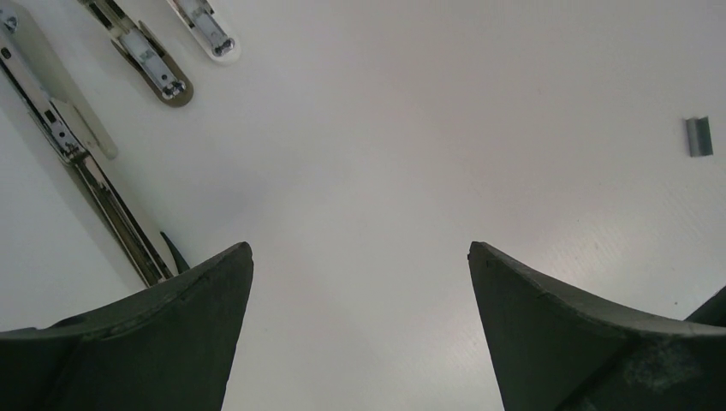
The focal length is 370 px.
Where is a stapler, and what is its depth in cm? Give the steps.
Position in the image: (31, 66)
Edges: (59, 157), (104, 127)
Span in the image = √((104 - 59)² + (157 - 127)²) = 54 px
Physical span ≈ 4.0 cm
Depth = focal length × physical span / span in the image = 370 × 4.0 / 54 = 27.4 cm
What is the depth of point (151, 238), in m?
0.271
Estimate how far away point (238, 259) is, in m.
0.131
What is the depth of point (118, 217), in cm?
26.5
